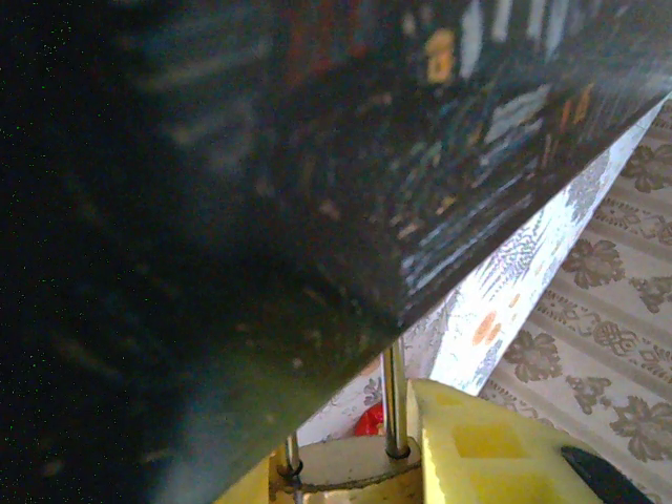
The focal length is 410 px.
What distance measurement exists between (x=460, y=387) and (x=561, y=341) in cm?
18.2

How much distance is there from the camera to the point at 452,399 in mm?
79

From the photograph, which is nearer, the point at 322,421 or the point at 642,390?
the point at 322,421

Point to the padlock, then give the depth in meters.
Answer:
[393, 404], 0.081 meters

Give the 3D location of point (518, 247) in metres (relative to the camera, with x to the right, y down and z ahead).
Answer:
(0.148, -0.004, 0.339)

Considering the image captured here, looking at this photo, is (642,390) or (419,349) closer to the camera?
(419,349)

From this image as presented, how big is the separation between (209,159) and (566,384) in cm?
56.6

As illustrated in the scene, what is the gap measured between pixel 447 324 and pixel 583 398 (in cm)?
29.7

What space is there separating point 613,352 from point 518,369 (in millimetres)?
110

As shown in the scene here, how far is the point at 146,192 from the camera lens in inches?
1.38

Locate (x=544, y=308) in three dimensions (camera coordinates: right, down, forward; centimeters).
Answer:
(26.7, 7.2, 53.1)

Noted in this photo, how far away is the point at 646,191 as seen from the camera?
0.509m

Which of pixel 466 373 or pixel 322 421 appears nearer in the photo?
pixel 322 421

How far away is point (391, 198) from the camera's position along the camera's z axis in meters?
0.048

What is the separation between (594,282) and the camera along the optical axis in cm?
51.0

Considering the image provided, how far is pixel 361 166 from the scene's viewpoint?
44 millimetres

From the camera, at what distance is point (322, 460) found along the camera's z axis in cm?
8.4

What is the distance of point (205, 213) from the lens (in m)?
0.038

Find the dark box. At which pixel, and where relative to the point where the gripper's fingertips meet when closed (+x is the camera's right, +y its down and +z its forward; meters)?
[263,158], offset (-0.009, -0.043, -0.055)
